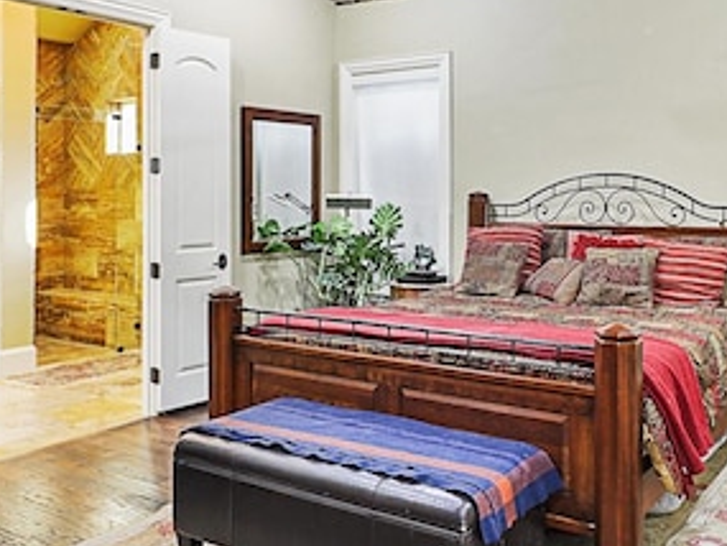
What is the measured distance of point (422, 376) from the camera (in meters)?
3.34

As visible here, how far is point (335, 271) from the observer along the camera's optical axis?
20.1ft

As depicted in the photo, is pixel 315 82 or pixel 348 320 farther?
pixel 315 82

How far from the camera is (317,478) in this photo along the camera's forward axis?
110 inches

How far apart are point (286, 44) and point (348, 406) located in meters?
3.50

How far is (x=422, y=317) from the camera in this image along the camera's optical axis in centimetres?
408

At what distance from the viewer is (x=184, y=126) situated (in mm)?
5406

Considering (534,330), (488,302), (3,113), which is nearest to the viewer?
(534,330)

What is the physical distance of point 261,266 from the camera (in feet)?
20.0

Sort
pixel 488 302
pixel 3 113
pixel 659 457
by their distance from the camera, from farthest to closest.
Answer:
pixel 3 113 → pixel 488 302 → pixel 659 457

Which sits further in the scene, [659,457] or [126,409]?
[126,409]

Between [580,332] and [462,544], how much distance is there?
1.35m

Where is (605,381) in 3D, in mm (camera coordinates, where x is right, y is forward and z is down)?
(817, 2728, 361)

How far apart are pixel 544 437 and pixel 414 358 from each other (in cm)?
66

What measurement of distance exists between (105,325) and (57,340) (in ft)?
2.20

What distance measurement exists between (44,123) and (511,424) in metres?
6.39

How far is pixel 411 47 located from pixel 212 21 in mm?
1450

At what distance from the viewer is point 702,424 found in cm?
319

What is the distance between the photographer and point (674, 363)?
3162 millimetres

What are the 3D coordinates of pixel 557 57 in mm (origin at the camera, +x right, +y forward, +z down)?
(1314, 5346, -1463)

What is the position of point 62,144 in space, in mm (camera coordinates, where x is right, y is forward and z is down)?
(-2766, 8193, -1247)

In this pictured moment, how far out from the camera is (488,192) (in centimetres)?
579

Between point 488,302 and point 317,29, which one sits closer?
point 488,302
